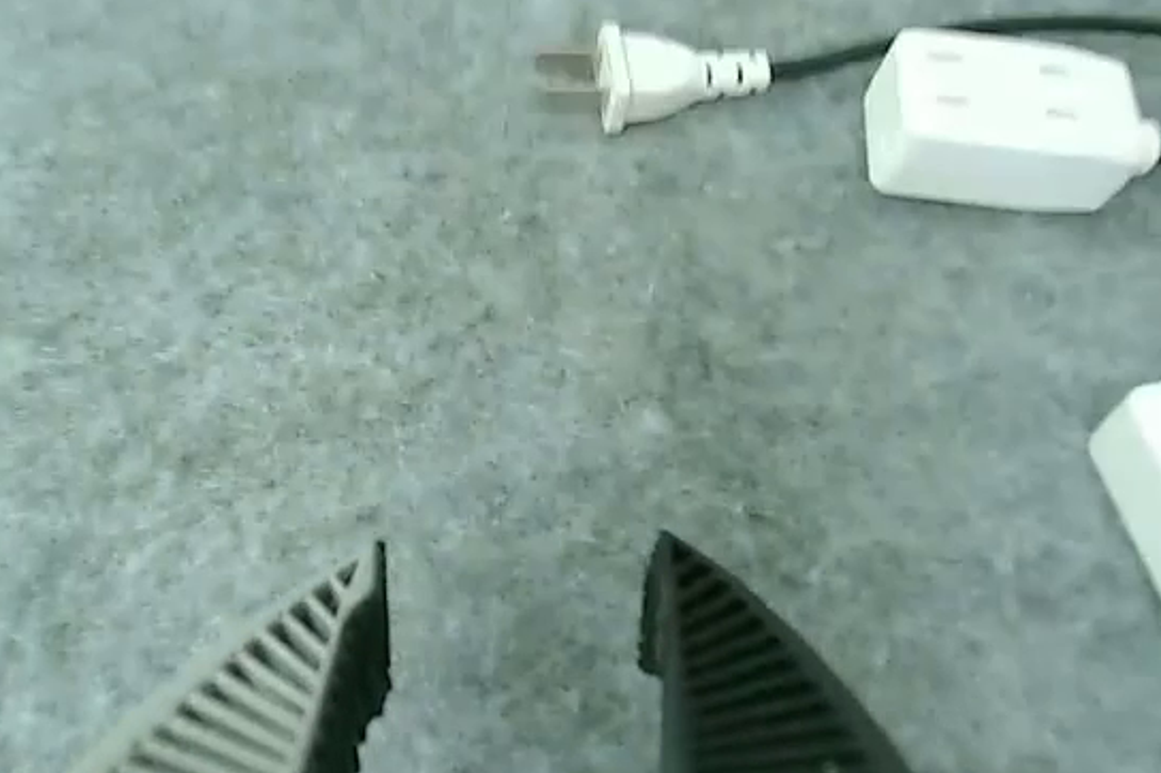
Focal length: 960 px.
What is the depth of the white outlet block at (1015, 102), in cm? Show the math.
Physical size ≈ 3.5 cm
Endpoints: (1003, 208), (1023, 38)
Size in pixels = √((1023 - 1003)² + (208 - 38)²) = 171 px
Distance from the camera = focal length × physical size / size in pixels = 960 × 3.5 / 171 = 19.6 cm
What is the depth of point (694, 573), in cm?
12.0
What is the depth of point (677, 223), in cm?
20.8
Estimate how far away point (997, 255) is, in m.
0.199
